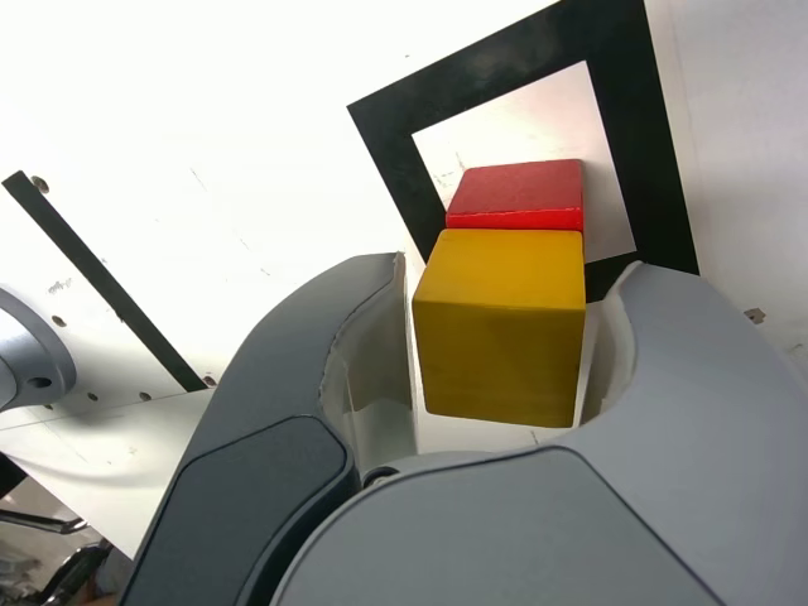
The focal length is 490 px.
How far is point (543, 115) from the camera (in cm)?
16.2
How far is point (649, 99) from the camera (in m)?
0.151
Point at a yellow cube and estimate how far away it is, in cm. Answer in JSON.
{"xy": [500, 299], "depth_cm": 11.5}
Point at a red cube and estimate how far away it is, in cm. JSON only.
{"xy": [532, 195], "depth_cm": 14.9}
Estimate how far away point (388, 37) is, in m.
0.161
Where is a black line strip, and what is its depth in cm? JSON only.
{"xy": [18, 183], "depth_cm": 24.5}
